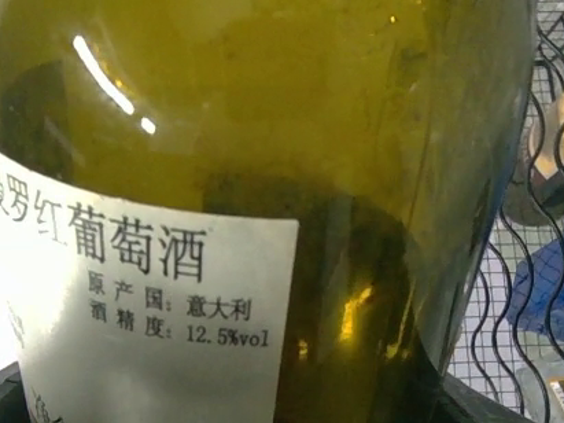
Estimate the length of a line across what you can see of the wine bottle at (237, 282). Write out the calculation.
Physical size ~ 6.0 cm
Opposite edges: (4, 282), (467, 282)
Size in the image = 467 - 4 = 463 px
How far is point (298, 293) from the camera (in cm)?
6.4
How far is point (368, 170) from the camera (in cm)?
6.1
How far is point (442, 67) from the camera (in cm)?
6.1
